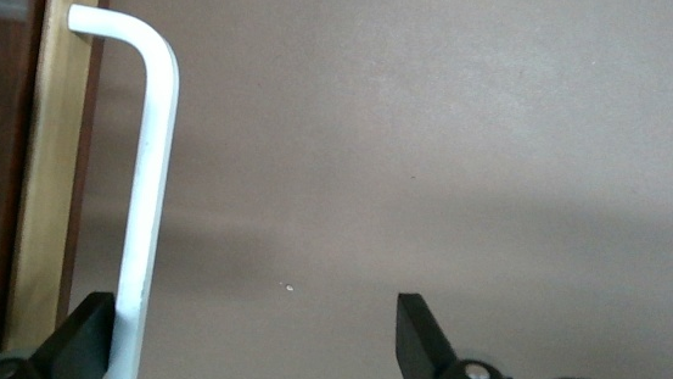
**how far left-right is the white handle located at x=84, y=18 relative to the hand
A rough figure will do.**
Looks like 5 centimetres left.

